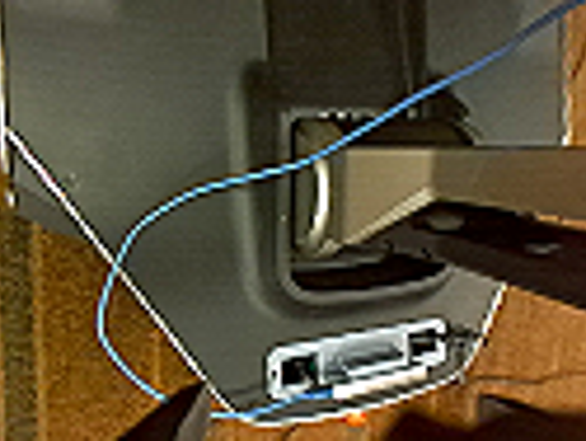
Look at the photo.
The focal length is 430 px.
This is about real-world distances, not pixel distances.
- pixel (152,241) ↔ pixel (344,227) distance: 0.167 m
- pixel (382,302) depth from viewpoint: 0.470 m
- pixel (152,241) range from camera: 0.364 m
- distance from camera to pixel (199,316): 0.386 m
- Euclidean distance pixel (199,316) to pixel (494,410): 0.318 m
